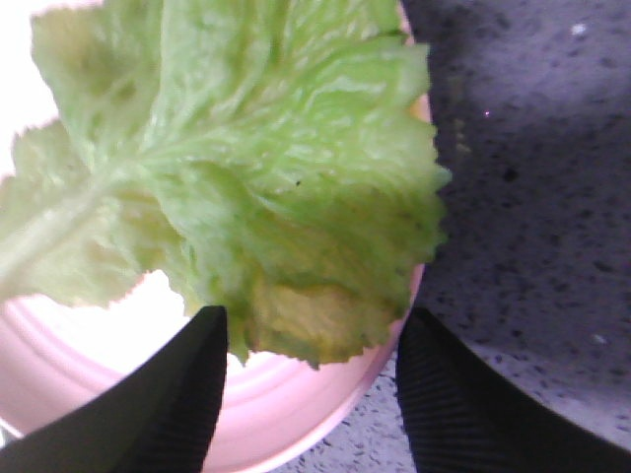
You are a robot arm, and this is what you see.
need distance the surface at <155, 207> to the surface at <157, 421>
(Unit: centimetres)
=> 7.8 cm.
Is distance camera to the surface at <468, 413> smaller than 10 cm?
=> Yes.
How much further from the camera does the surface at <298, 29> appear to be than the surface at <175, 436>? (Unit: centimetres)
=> 3.0 cm.
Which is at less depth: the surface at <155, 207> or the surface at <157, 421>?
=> The surface at <157, 421>.
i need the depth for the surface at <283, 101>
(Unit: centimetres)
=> 11.4 cm.
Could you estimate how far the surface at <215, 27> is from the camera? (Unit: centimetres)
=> 11.2 cm.
